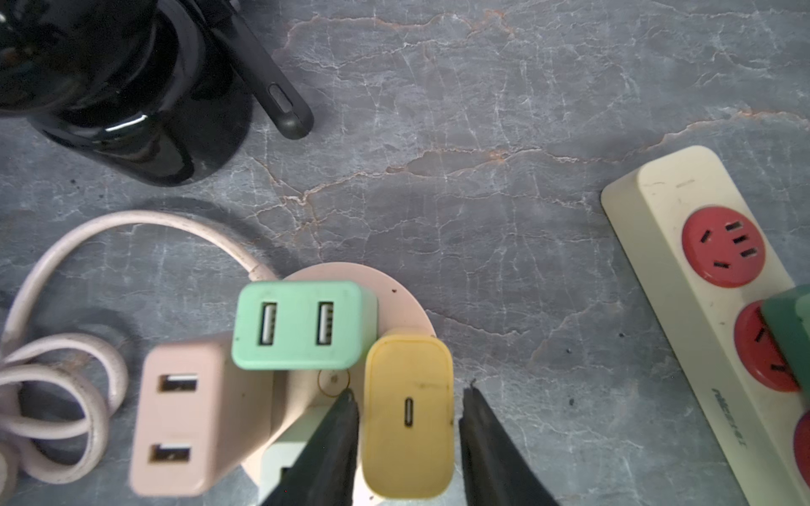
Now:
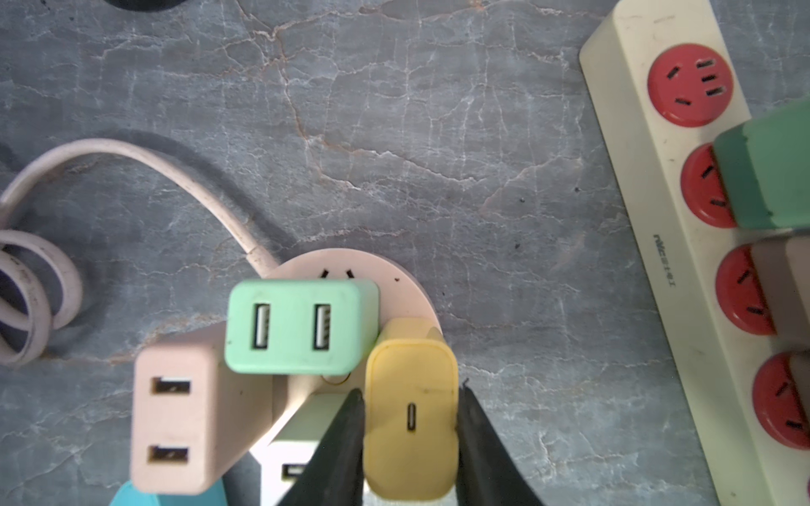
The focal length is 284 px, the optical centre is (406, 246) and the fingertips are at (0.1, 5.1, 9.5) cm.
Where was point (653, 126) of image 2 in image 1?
[696, 288]
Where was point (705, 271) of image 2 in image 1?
[781, 441]
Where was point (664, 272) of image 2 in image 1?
[730, 429]
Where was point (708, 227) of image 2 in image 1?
[772, 392]
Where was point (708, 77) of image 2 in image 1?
[739, 238]
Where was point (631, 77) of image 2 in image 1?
[666, 241]
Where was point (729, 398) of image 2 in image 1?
out of view
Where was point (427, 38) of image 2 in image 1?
[454, 192]
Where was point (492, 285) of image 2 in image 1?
[551, 449]
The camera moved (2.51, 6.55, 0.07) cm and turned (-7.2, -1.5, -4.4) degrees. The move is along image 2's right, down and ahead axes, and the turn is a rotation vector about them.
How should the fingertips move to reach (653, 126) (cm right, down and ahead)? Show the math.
Same point in image 1: (696, 288)
Lens distortion: small
Corrected for the turn = (696, 288) rotated by (7.2, 1.5, 4.4) degrees = (704, 275)
Shift in y = 275 − 126 = 149 px
Pixels from centre = 275 − 246 = 29 px
Depth = (focal length × move down − pixels from centre × move ahead) ÷ shift = (284 × 6.55 − 29 × 0.07) ÷ 149 = (1860.2 − 2.03) ÷ 149 = 1858.17 ÷ 149 = 12.5 cm
Right of the camera ≈ 10.9 cm
Down from the camera ≈ -4.9 cm
Offset = (right, down, depth) − fingertips = (10.9, -4.9, 12.5) − (0.1, 5.1, 9.5) = (10.8, -10.0, 3.0) cm
Between the fingers? no
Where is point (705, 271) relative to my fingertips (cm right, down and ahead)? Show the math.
Same point in image 1: (781, 441)
Lens distortion: small
Corrected for the turn = (781, 441) rotated by (7.2, 1.5, 4.4) degrees = (756, 424)
Shift in y = 424 − 271 = 153 px
Pixels from centre = 424 − 246 = 178 px
Depth = (focal length × move down − pixels from centre × move ahead) ÷ shift = (284 × 6.55 − 178 × 0.07) ÷ 153 = (1860.2 − 12.46) ÷ 153 = 1847.74 ÷ 153 = 12.1 cm
Right of the camera = (x − centre x) × depth ÷ focal length = (705 − 406) × 12.1 ÷ 284 = 12.7 cm
Down from the camera = (y − centre y) × depth ÷ focal length = (271 − 246) × 12.1 ÷ 284 = 1.1 cm
Offset = (right, down, depth) − fingertips = (12.7, 1.1, 12.1) − (0.1, 5.1, 9.5) = (12.6, -4.0, 2.6) cm
Between the fingers? no
